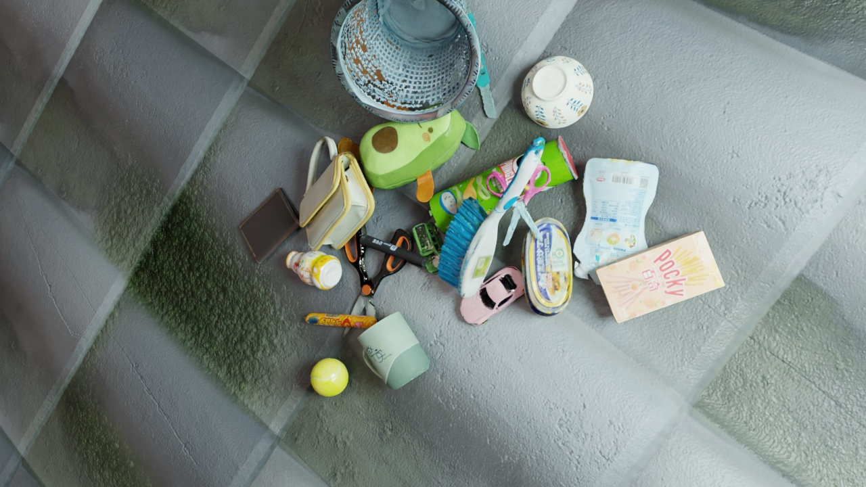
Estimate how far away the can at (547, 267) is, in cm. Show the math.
Opposite edges: (547, 217), (547, 315)
Actual size ≈ 15.0 cm
Size in pixels = 315 - 217 = 98 px
Focal length ≈ 620 px
Distance from the camera = focal length · actual size / size in pixels = 620 · 15.0 / 98 = 94.9 cm
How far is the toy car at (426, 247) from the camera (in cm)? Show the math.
Opposite edges: (420, 223), (437, 271)
Actual size ≈ 8.7 cm
Size in pixels = √((437 - 420)² + (271 - 223)²) = 51 px
Distance from the camera = focal length · actual size / size in pixels = 620 · 8.7 / 51 = 105.8 cm
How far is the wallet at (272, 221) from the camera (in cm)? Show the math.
Opposite edges: (247, 245), (292, 204)
Actual size ≈ 11.7 cm
Size in pixels = √((292 - 247)² + (245 - 204)²) = 61 px
Distance from the camera = focal length · actual size / size in pixels = 620 · 11.7 / 61 = 118.9 cm
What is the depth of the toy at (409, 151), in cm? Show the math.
Opposite edges: (338, 147), (479, 147)
Actual size ≈ 23.8 cm
Size in pixels = 479 - 338 = 141 px
Distance from the camera = focal length · actual size / size in pixels = 620 · 23.8 / 141 = 104.7 cm
